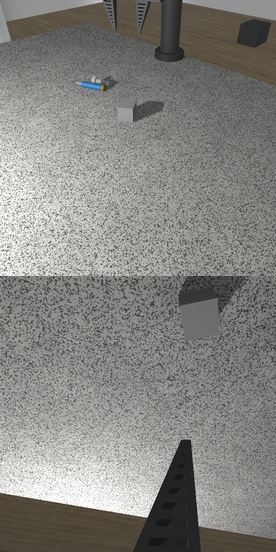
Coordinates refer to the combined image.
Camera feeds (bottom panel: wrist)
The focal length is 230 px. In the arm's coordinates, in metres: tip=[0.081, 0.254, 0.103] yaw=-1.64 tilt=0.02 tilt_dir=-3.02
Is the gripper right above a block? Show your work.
Block: at (199, 313)
Spot straight below the gripper: (204, 317)
Offset right in the image ≈ -0.004 m
Offset up in the image ≈ 0.003 m
Image right, in the arm's axes = (cos(yaw), sin(yaw)) = (cos(-1.64), sin(-1.64)) = (-0.069, -0.998)
Image up, in the arm's axes = (-sin(yaw), cos(yaw)) = (0.998, -0.069)
Move = offset right * image right + offset up * image up = -0.004 * (-0.069, -0.998) + 0.003 * (0.998, -0.069) = (0.003, 0.004) m
Target = tip + move = (0.081, 0.254) + (0.003, 0.004) = (0.084, 0.258) m
Length of the move = sqrt(0.003^2 + 0.004^2) = 0.005 m
Lined up (within 0.02 m)? 0.005 < 0.02, so yes
